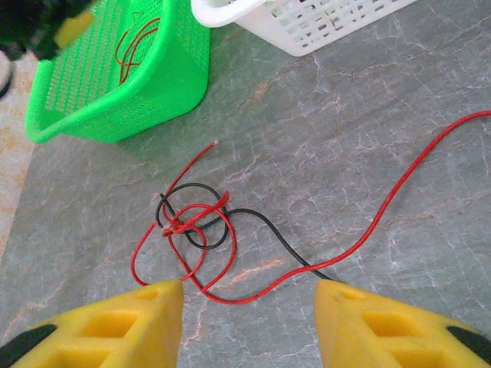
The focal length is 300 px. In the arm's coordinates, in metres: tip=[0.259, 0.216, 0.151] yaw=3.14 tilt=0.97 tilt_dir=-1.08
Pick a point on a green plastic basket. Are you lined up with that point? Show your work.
Green plastic basket: pixel (79, 100)
Spot straight below the gripper: (367, 294)
Gap right in the picture ~ -0.349 m
Gap up in the picture ~ 0.261 m
Picture right, in the arm's axes = (cos(yaw), sin(yaw)) = (cos(3.14), sin(3.14)) = (-1.000, 0.002)
Picture up, in the arm's axes = (-sin(yaw), cos(yaw)) = (-0.002, -1.000)
Move = gap right * picture right + gap up * picture up = -0.349 * (-1.000, 0.002) + 0.261 * (-0.002, -1.000) = (0.348, -0.262) m
New position = tip + move = (0.259, 0.216) + (0.348, -0.262) = (0.607, -0.046) m
Length of the move = sqrt(0.348**2 + (-0.262)**2) = 0.436 m
Lined up (within 0.02 m)? 0.436 >= 0.02, so no
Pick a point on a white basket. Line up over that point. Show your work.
White basket: pixel (299, 27)
Spot straight below the gripper: (367, 294)
Gap right in the picture ~ -0.010 m
Gap up in the picture ~ 0.193 m
Picture right, in the arm's axes = (cos(yaw), sin(yaw)) = (cos(3.14), sin(3.14)) = (-1.000, 0.002)
Picture up, in the arm's axes = (-sin(yaw), cos(yaw)) = (-0.002, -1.000)
Move = gap right * picture right + gap up * picture up = -0.010 * (-1.000, 0.002) + 0.193 * (-0.002, -1.000) = (0.010, -0.193) m
New position = tip + move = (0.259, 0.216) + (0.010, -0.193) = (0.269, 0.023) m
Length of the move = sqrt(0.010**2 + (-0.193)**2) = 0.193 m
Lined up before moving (within 0.02 m)? 0.193 >= 0.02, so no
